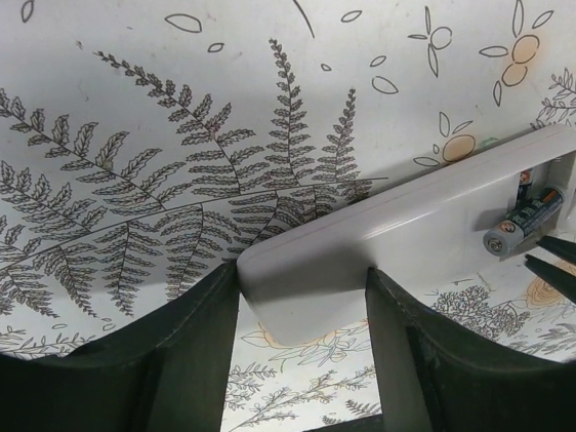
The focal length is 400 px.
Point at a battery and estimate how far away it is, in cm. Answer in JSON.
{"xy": [523, 221], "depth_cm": 14.6}
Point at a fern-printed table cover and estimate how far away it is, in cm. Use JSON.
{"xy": [176, 121], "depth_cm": 11.4}
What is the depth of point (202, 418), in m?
0.094
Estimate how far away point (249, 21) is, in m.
0.103
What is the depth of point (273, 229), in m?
0.147
